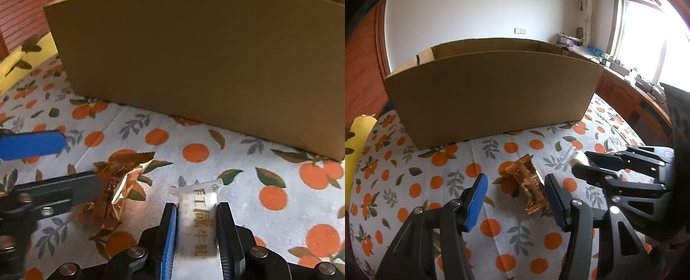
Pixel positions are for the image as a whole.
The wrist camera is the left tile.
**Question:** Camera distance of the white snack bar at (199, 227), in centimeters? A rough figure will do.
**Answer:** ~10 centimeters

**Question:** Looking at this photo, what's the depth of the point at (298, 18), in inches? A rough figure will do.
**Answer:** ~4 inches

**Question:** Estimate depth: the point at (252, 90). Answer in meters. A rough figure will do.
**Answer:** ~0.15 meters

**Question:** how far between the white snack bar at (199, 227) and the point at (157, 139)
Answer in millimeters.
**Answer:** ~102 millimeters

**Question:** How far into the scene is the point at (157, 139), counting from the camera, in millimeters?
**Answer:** ~193 millimeters

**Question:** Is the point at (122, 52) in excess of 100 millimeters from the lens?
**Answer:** Yes

